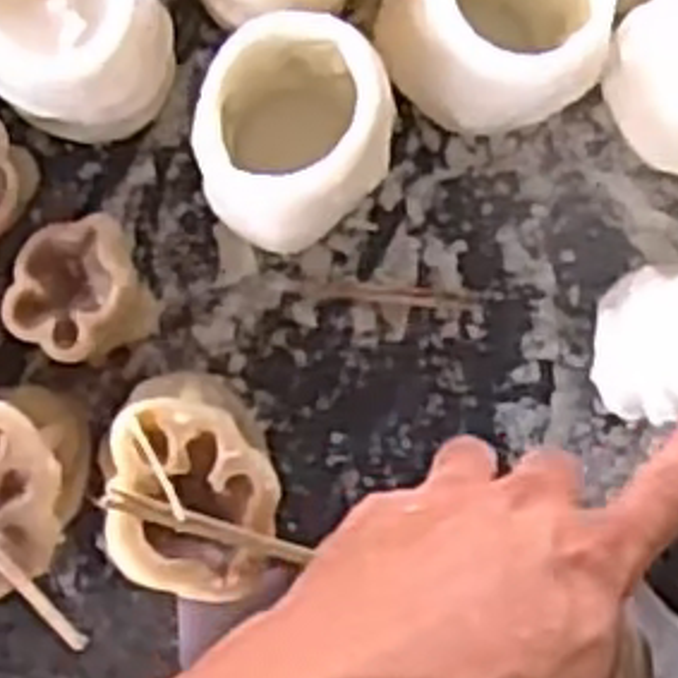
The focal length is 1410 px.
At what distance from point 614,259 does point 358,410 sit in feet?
0.399

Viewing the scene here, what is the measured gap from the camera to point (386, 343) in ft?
1.872

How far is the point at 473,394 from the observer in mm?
571

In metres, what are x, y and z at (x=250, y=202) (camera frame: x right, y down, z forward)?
(-0.031, -0.048, 0.490)

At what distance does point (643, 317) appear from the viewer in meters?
0.516

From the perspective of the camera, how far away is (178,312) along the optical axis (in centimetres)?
56.7

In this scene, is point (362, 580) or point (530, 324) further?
point (530, 324)

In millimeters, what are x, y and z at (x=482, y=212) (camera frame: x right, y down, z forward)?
(59, -52, 575)

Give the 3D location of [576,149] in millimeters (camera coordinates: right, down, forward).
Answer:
(98, -78, 580)

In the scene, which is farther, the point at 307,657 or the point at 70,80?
the point at 70,80

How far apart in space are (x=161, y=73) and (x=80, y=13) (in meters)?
0.064

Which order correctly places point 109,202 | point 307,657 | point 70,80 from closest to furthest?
point 307,657
point 70,80
point 109,202

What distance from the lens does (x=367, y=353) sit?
570 mm

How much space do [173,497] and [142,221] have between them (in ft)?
0.435

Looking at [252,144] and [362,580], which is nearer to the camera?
[362,580]

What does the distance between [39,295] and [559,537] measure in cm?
21.6

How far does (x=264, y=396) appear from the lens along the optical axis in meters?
0.566

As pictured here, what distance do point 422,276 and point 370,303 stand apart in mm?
24

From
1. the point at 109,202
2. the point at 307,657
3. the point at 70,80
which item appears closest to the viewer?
the point at 307,657

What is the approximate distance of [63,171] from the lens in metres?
0.562

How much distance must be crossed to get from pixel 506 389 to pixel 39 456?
190mm

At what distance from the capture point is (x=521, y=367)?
573mm

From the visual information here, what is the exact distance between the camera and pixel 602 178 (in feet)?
1.883
